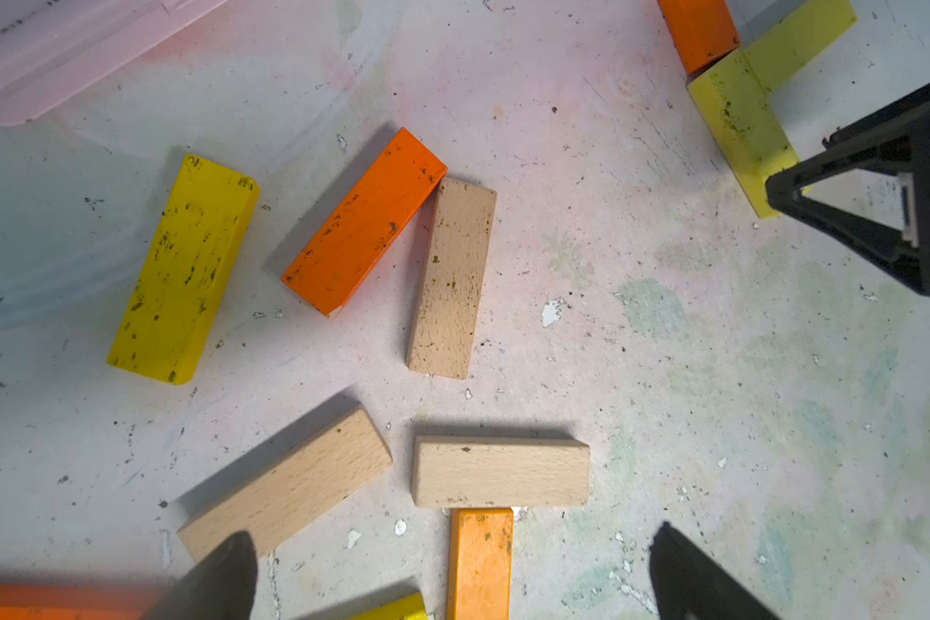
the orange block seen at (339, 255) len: 0.086 m
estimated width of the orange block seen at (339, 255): 0.028 m
